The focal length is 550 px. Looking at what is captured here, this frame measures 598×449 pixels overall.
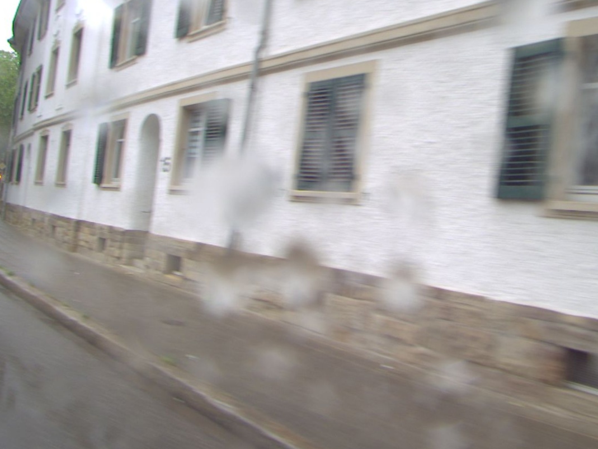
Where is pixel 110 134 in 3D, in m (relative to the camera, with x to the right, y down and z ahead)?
(-4.74, -2.19, 14.75)

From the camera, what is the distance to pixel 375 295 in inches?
262

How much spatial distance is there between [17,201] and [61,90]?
868cm

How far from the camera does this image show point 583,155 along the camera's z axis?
5.18 metres

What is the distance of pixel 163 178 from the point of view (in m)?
11.7

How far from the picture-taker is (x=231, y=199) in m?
9.54

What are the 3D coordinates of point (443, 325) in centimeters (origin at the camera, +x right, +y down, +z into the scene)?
(157, 105, 581)

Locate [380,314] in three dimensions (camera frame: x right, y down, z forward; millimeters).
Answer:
(985, 1040, 6543)

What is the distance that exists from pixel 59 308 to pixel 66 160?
11.6 m

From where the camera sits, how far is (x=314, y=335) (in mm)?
7336

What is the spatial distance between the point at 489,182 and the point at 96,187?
12175 mm

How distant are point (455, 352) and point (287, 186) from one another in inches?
148

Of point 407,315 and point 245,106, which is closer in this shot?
point 407,315

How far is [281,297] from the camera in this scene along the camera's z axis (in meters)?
8.10

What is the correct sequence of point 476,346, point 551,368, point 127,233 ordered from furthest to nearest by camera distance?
point 127,233 > point 476,346 > point 551,368

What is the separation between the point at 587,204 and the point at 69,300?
708 cm

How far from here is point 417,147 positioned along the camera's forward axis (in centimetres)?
648

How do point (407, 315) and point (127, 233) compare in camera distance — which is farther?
point (127, 233)

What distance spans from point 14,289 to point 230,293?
3.50 m

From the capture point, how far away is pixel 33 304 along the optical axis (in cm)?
842

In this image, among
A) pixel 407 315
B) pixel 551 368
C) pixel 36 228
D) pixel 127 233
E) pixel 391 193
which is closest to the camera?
pixel 551 368

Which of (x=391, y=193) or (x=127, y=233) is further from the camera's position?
(x=127, y=233)

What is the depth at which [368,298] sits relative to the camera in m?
6.74
